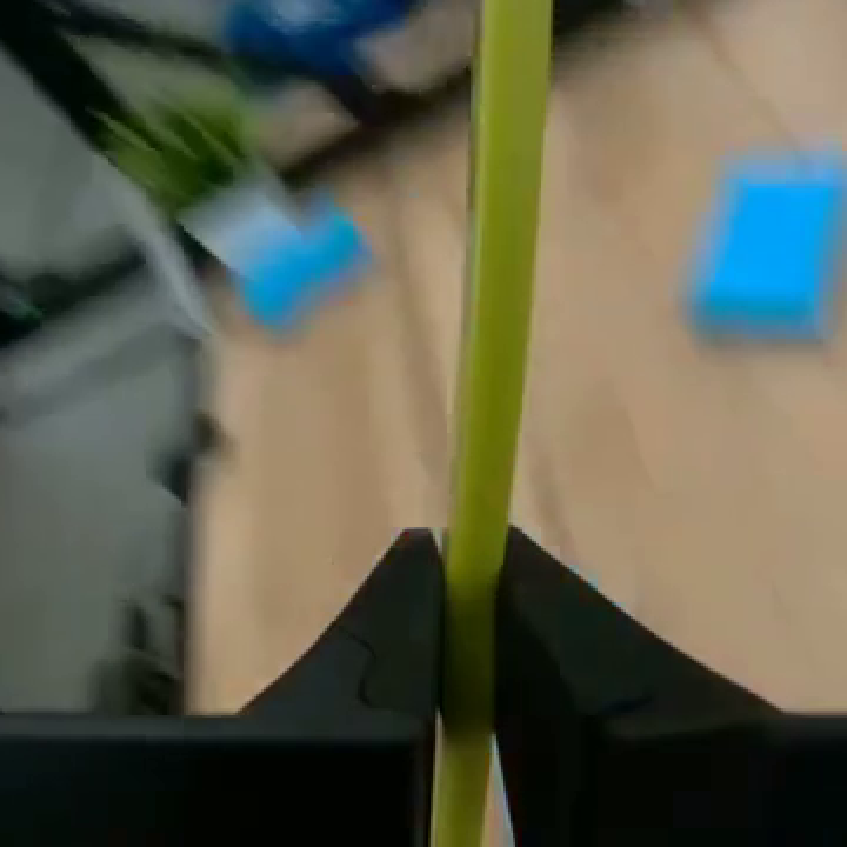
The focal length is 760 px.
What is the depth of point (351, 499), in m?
0.450
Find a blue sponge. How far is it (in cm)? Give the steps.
Pixel: (787, 203)
Opposite edges: (709, 229), (840, 259)
Apparent size = √((840 − 709)² + (259 − 229)²) = 134 px
Physical size ≈ 6.4 cm
Distance from the camera = focal length × physical size ÷ apparent size = 760 × 6.4 ÷ 134 = 36.3 cm
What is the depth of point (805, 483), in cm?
32.5
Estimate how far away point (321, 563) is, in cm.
43.6
